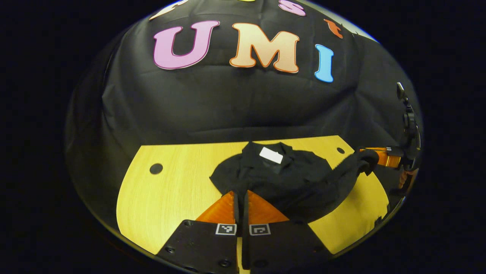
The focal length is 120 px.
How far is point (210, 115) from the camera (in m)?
0.567
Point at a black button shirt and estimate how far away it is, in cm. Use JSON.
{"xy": [289, 179], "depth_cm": 33.7}
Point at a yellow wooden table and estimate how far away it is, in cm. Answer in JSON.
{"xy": [171, 190], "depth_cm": 26.2}
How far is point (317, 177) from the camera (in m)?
0.328
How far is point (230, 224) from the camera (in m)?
0.063
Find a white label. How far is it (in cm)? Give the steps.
Pixel: (271, 155)
Edges: (260, 151), (282, 159)
Apparent span = √((282 − 260)² + (159 − 151)²) = 23 px
Actual span ≈ 9.1 cm
Distance = focal length × actual span ÷ apparent span = 120 × 9.1 ÷ 23 = 47.5 cm
